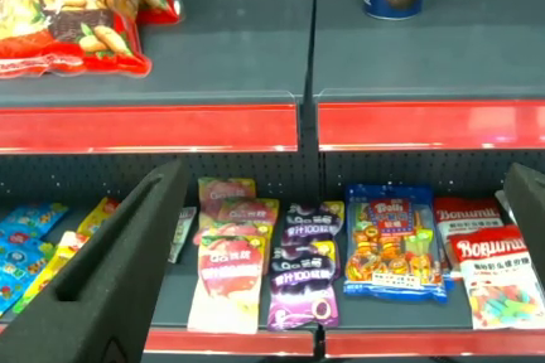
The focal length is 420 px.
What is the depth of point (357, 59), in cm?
39.1
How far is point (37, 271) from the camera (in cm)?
71.8
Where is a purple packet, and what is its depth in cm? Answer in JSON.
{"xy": [302, 264], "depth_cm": 69.2}
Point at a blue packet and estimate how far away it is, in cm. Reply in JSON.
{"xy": [395, 270], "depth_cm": 65.9}
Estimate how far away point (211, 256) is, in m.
0.685
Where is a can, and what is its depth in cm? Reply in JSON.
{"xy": [391, 3], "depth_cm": 44.7}
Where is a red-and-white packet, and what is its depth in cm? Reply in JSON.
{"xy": [507, 296], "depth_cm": 63.7}
